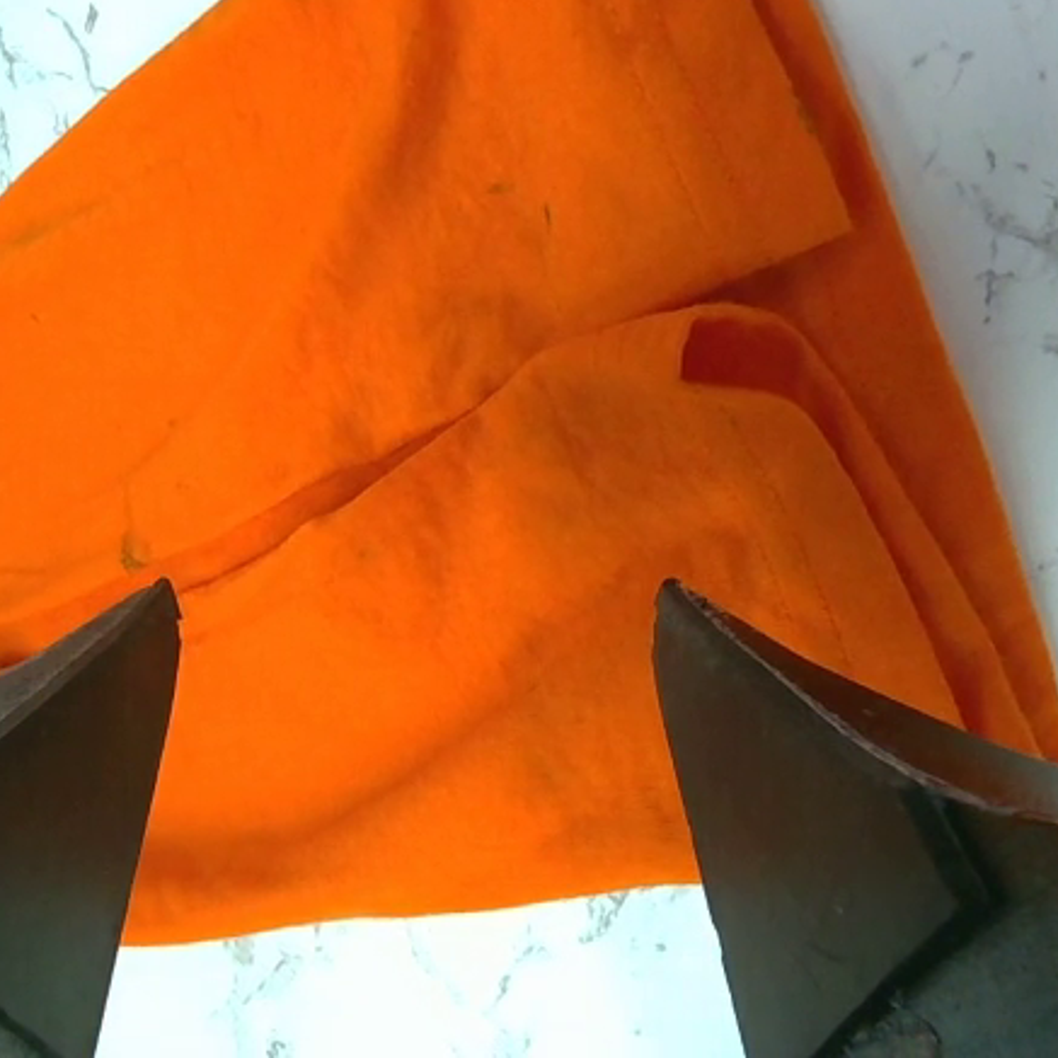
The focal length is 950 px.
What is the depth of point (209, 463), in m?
0.231
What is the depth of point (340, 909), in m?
0.224
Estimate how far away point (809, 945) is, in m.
0.091
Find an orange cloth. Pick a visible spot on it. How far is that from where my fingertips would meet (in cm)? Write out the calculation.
Where the fingertips would meet: at (414, 611), depth ≈ 14.9 cm
Orange cloth: at (466, 301), depth ≈ 19.0 cm
Ahead = object depth - fingertip depth = 19.0 - 14.9 = 4.1 cm
Right of the fingertips ≈ 1.0 cm
Down from the fingertips ≈ -5.6 cm
Straight-line distance = √(ahead² + right² + down²) = √(4.1² + 1.0² + (-5.6)²) = 7.0 cm
